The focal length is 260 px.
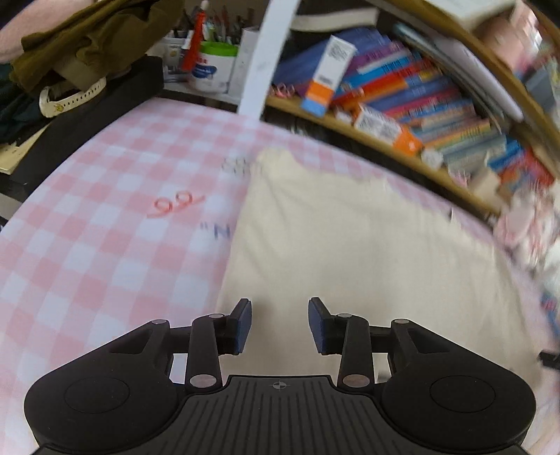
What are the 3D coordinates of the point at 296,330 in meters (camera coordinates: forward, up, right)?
(0.196, -0.071, 0.012)

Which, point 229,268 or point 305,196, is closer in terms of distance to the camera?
point 229,268

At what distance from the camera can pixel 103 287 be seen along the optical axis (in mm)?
169

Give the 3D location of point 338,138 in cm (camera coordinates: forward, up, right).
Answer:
(49.2, 20.4, 11.6)

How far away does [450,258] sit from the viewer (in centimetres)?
34.2

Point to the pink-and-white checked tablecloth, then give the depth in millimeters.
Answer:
(98, 217), 205 millimeters

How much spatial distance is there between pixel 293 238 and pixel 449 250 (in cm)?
26.8

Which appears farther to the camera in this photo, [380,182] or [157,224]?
[380,182]

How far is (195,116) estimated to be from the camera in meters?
0.373

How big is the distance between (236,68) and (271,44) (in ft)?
0.395

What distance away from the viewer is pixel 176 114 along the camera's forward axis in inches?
14.20

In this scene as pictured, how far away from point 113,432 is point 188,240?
0.201 metres

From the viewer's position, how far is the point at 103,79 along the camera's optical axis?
0.846 feet

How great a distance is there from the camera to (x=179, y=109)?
37.3 cm

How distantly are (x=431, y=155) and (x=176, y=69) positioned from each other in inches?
22.01

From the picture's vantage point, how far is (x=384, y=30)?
1.114ft

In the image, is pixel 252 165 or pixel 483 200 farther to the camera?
pixel 483 200

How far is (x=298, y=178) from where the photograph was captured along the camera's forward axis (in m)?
0.334

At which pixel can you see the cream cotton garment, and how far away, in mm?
[350, 266], 268 mm
